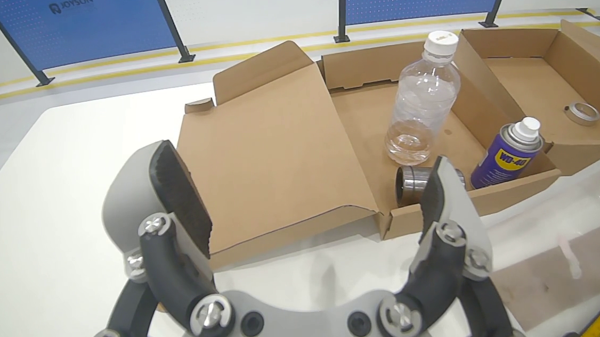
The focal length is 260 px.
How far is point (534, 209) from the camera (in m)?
0.308
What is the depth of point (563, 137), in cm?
38.1
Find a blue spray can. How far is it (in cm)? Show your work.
Pixel: (517, 144)
Edge pixels: (492, 142), (522, 168)
Size in pixels = sqrt((522 - 492)^2 + (168 - 142)^2) = 40 px
Real size ≈ 4.2 cm
Distance from the camera = focal length * real size / size in pixels = 260 * 4.2 / 40 = 27.3 cm
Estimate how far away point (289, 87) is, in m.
0.434
